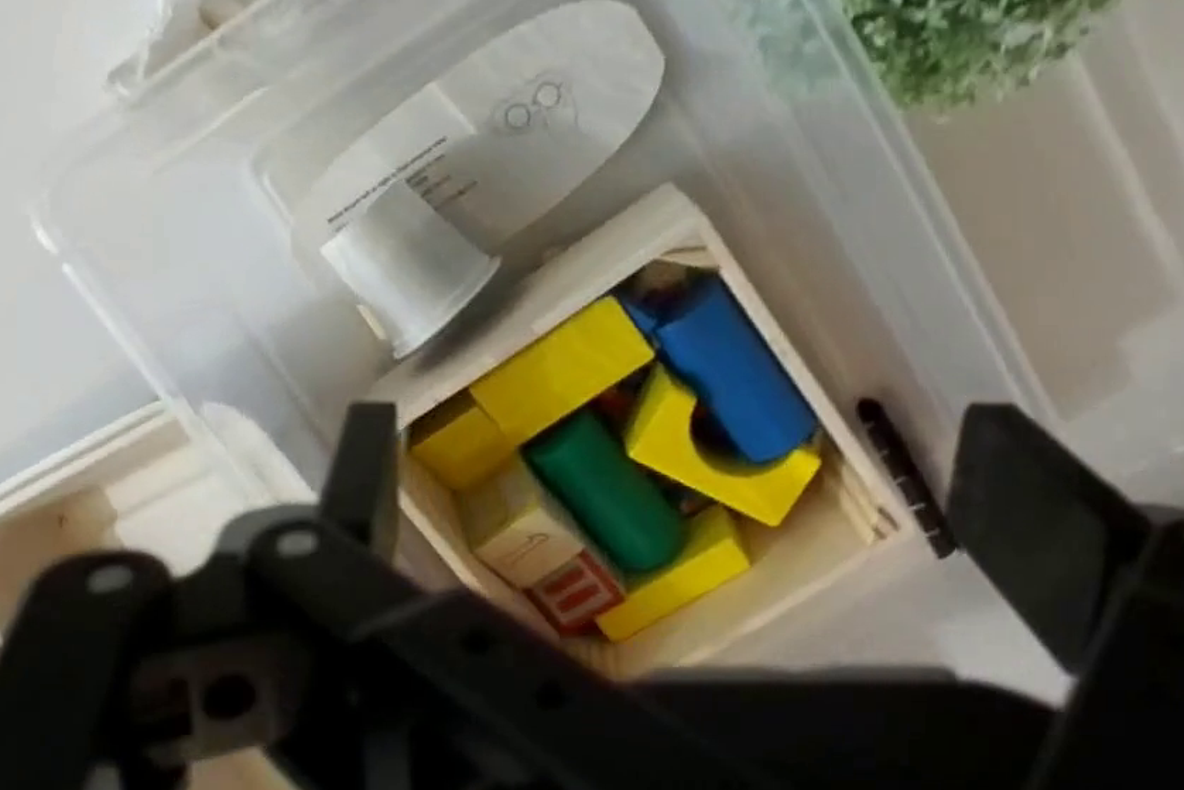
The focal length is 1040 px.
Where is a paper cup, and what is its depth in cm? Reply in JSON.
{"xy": [411, 260], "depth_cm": 33.8}
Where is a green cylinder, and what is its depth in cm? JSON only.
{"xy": [605, 491], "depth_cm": 36.9}
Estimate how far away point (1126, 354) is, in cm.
39.7
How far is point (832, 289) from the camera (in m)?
0.388
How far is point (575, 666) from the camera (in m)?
0.089
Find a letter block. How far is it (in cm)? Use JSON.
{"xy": [539, 544], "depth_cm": 36.1}
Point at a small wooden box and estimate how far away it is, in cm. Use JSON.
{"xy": [794, 585], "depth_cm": 35.5}
